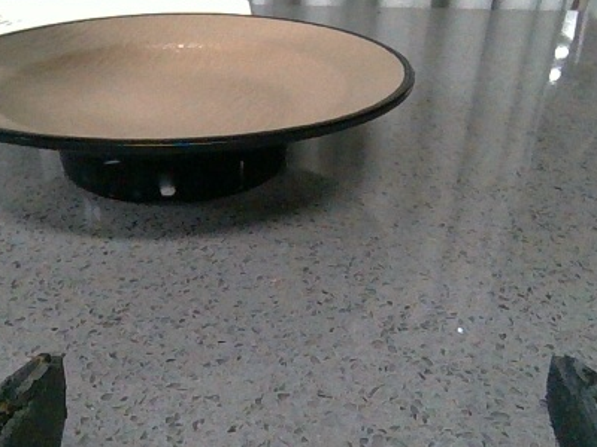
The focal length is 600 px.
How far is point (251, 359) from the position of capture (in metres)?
0.172

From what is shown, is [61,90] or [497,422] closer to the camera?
[497,422]

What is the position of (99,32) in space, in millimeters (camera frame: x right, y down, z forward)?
(-115, -111, 336)

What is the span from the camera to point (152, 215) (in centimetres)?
24.7

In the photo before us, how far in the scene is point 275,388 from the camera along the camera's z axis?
16.2 cm

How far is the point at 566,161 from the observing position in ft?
1.048

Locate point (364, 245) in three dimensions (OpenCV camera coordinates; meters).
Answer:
(0.025, 0.009, 0.234)

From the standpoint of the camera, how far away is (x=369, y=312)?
7.69 inches

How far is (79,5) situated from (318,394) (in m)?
0.602

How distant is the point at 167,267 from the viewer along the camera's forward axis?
212mm

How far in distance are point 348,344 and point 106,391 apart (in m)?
0.072

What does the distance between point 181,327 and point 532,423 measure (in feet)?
0.335

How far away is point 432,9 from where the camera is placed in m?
0.728

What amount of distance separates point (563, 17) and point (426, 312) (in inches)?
25.02

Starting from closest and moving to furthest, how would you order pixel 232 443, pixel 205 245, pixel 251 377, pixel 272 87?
pixel 232 443
pixel 251 377
pixel 205 245
pixel 272 87

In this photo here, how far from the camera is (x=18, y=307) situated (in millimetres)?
186

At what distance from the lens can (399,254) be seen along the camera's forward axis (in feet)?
0.752

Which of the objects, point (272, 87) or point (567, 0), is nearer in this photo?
point (272, 87)

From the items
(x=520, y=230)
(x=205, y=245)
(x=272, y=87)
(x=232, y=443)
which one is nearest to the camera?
(x=232, y=443)

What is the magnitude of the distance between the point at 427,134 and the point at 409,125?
0.015 m

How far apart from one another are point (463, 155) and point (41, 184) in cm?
21.2

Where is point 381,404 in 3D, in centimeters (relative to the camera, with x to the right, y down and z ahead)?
(2.2, 4.8, 15.9)

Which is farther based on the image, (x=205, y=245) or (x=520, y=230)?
(x=520, y=230)
